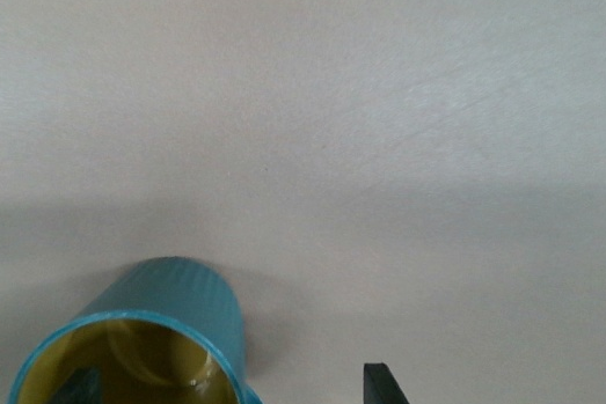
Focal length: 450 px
Distance and direction, both horizontal and vertical, from the gripper's aim to the teal-green ribbed cup near (173, 318)?
(a) left 0.020 m and down 0.024 m (b) left 0.020 m and up 0.024 m
-> b
What's the distance to the teal-green ribbed cup near (173, 318) from the camera position?
(a) 0.050 m (b) 0.087 m (c) 0.029 m (d) 0.152 m
-> d
